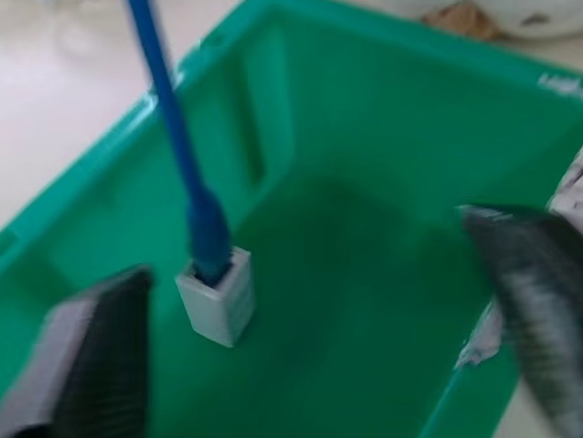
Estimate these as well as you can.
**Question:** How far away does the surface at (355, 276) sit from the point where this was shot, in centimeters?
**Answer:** About 22.6 centimeters.

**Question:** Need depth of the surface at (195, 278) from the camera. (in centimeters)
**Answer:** About 18.0 centimeters.

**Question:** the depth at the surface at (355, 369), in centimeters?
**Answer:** About 20.5 centimeters.

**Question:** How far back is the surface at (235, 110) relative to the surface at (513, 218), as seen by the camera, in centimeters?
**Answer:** About 11.5 centimeters.

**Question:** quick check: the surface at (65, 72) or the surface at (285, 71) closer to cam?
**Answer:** The surface at (285, 71).

